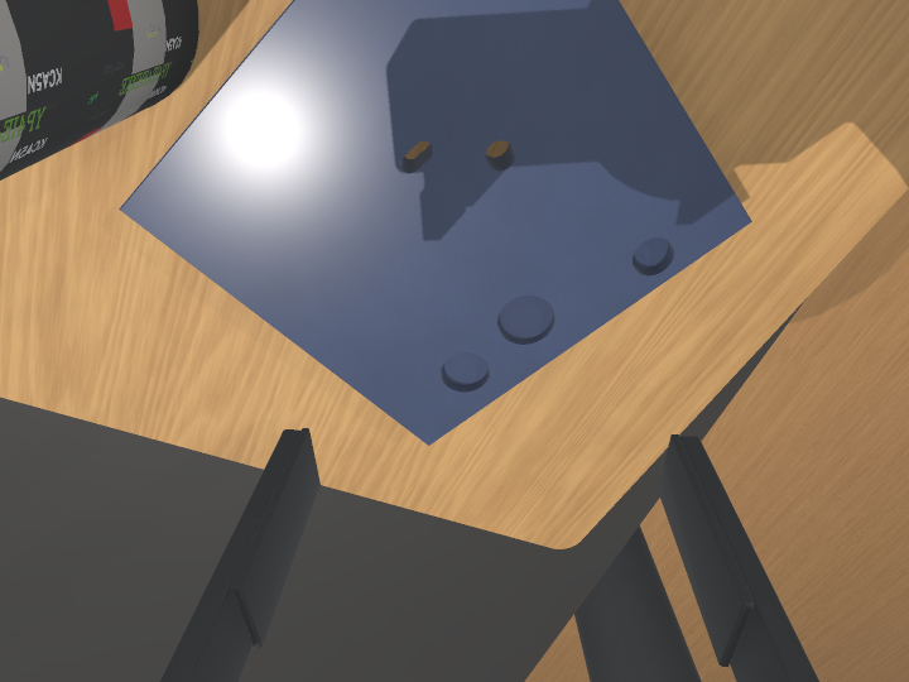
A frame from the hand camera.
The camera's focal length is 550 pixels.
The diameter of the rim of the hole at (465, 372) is 2.1 cm.
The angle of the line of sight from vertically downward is 34 degrees.
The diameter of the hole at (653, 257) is 1.6 cm.
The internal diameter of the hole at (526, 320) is 2.3 cm.
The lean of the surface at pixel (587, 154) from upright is 90 degrees.
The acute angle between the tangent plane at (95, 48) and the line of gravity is 0 degrees.
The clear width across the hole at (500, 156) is 1.0 cm.
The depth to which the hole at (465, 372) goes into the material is 0.5 cm.
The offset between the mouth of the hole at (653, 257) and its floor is 0.6 cm.
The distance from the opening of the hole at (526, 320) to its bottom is 0.4 cm.
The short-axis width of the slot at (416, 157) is 0.6 cm.
